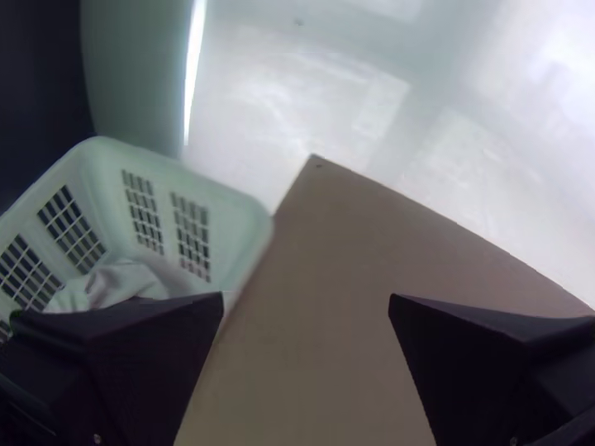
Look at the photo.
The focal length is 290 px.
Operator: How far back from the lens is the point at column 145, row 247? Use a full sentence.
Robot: The point at column 145, row 247 lies at roughly 53.8 cm from the camera.
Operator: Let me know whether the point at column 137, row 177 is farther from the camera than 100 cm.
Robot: No.
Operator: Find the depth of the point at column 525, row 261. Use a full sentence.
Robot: The range from the camera to the point at column 525, row 261 is 64.5 cm.
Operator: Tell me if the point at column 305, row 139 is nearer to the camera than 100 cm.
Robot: Yes.
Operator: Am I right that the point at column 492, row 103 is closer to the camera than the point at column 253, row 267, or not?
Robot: No.
